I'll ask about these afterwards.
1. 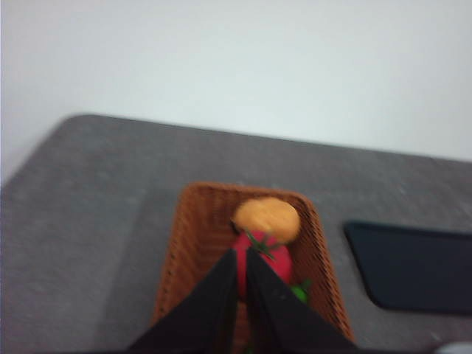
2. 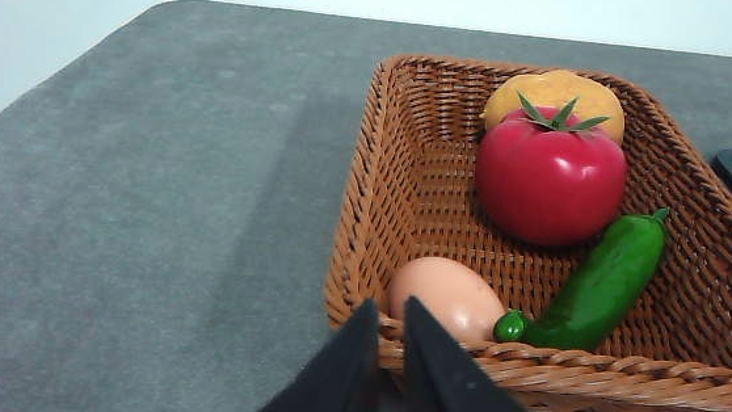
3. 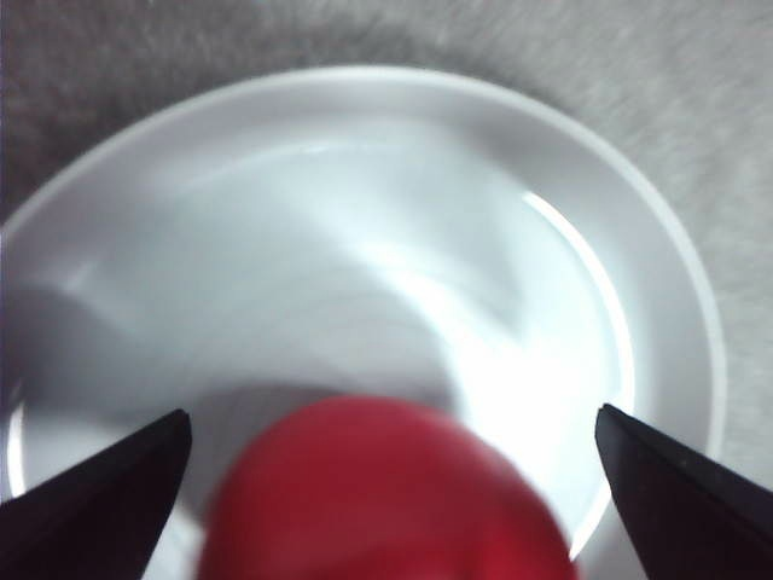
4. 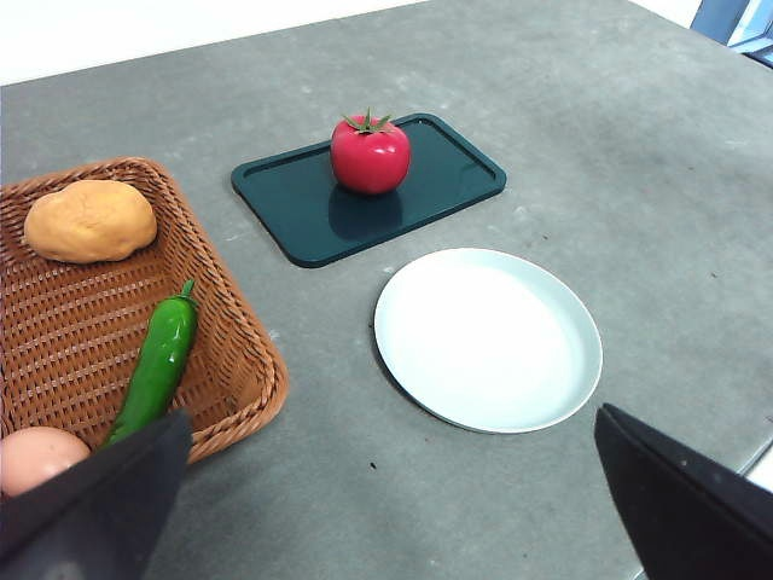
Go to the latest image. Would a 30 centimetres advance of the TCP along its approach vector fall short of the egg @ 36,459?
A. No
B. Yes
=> A.
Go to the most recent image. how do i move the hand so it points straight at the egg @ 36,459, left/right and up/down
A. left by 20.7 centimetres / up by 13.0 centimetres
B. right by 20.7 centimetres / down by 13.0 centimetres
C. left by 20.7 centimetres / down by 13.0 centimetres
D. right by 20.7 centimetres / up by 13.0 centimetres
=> C.
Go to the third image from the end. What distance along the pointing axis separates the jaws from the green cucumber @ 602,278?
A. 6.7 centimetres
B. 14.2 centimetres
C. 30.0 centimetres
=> B.
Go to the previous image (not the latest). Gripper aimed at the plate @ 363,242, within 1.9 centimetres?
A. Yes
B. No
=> B.
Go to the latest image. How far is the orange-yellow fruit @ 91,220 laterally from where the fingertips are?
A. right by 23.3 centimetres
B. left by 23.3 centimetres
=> B.
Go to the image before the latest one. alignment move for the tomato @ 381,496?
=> Left by 0.4 centimetres / down by 0.1 centimetres.
